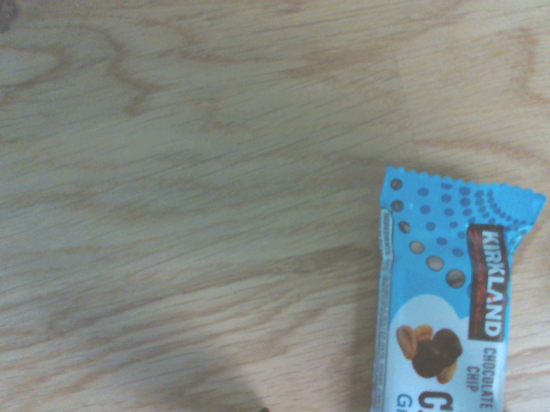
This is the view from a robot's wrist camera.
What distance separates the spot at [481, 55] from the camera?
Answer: about 5.6 inches
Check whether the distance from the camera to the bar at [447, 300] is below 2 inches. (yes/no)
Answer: no
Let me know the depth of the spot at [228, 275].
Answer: about 5.5 inches
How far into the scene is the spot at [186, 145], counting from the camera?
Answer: about 5.6 inches
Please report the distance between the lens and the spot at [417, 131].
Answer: about 5.5 inches
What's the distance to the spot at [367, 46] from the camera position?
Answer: about 5.6 inches
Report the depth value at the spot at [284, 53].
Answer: about 5.6 inches
